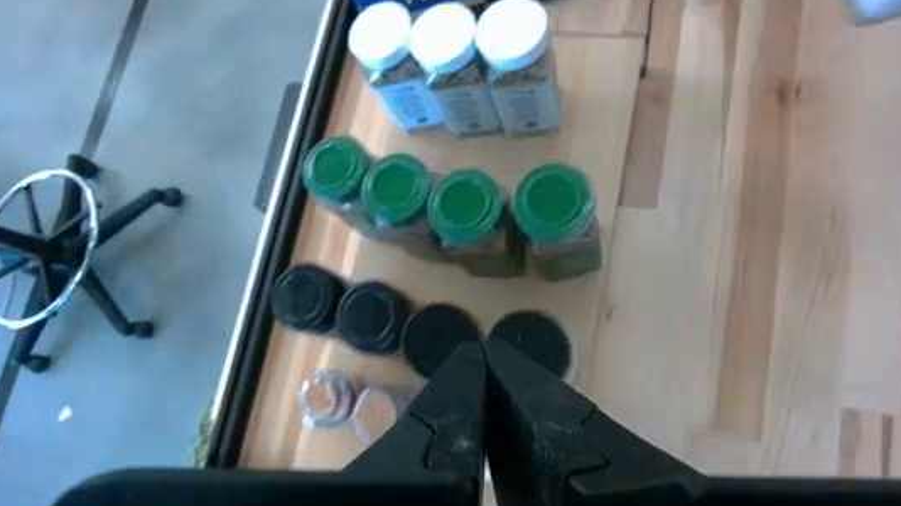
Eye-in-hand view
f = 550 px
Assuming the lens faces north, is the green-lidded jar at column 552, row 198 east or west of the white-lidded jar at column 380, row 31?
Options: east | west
east

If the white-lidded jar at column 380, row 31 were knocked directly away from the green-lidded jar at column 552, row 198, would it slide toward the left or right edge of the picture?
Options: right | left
left

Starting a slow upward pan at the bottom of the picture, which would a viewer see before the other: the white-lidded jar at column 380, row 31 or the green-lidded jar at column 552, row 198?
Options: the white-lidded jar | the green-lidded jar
the green-lidded jar

